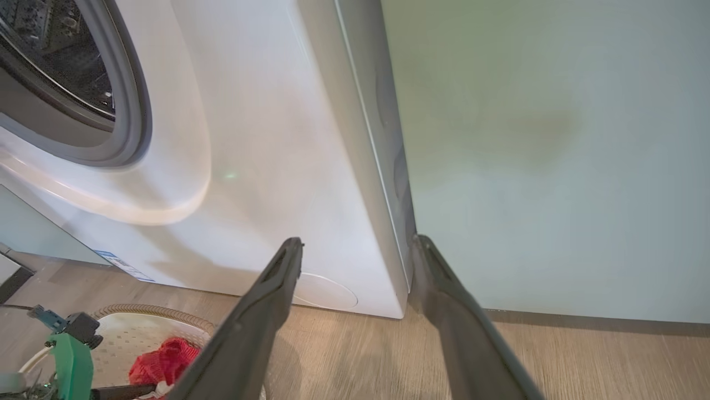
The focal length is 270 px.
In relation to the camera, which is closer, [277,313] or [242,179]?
[277,313]

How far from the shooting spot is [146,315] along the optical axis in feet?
1.141

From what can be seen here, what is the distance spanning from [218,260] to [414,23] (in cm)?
37.2

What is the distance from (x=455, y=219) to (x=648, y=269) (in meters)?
0.162

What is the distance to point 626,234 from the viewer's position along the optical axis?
182 mm

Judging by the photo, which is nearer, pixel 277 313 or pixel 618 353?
pixel 277 313

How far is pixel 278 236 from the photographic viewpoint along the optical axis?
283 millimetres

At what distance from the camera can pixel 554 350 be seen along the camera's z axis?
33.4cm

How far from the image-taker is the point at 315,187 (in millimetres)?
209

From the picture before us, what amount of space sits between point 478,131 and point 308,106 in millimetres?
99

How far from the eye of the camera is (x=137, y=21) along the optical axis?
0.528 ft

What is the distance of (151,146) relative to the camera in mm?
256

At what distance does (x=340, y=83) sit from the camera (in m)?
0.153

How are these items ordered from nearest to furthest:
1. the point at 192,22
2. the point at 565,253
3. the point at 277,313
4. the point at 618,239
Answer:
1. the point at 277,313
2. the point at 192,22
3. the point at 618,239
4. the point at 565,253

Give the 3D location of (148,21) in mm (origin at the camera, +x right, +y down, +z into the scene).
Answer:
(-128, -113, 158)

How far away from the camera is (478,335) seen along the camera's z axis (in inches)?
2.43

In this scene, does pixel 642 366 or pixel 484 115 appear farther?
pixel 642 366

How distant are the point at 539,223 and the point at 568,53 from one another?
11.9 cm

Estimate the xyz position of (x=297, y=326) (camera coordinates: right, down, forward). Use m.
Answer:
(-0.097, 0.206, 0.446)

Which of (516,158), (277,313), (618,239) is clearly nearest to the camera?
(277,313)

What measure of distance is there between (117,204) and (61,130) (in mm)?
109

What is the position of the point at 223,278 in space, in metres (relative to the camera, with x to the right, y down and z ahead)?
(-0.212, 0.121, 0.429)

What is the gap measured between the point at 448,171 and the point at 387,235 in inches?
4.01
